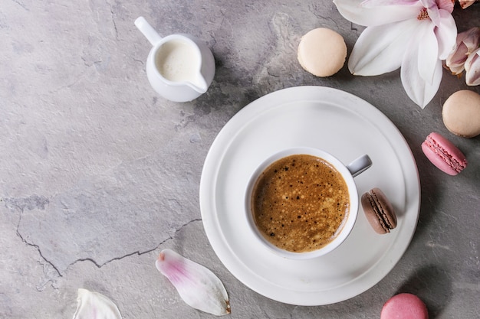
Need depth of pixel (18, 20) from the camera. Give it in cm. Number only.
69.5
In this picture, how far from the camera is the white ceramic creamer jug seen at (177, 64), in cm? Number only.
64.8
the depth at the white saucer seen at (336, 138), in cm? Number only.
64.7
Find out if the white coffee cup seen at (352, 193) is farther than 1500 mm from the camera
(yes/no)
No
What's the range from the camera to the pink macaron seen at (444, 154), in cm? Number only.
64.6
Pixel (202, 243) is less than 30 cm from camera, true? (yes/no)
No
